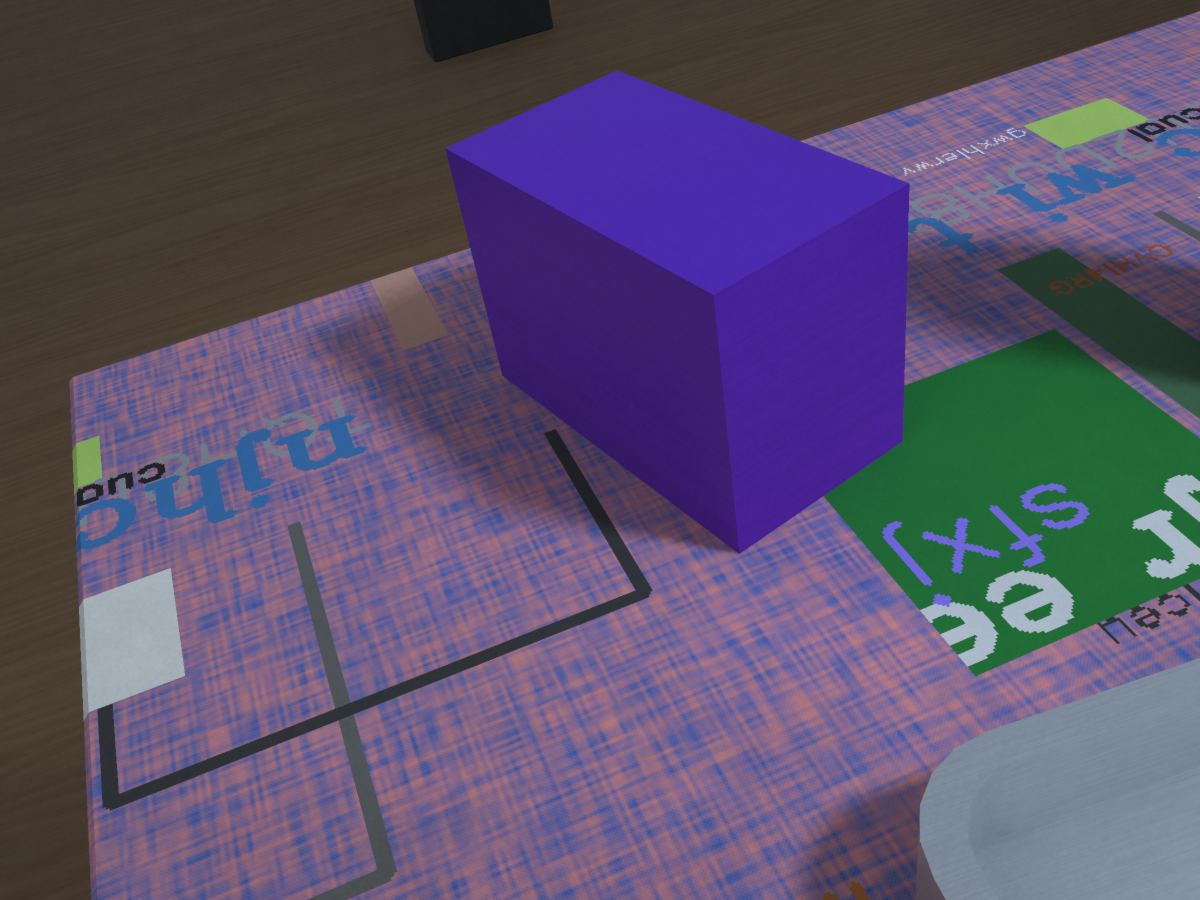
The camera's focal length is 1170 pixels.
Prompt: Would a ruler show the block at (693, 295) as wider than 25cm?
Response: Nope

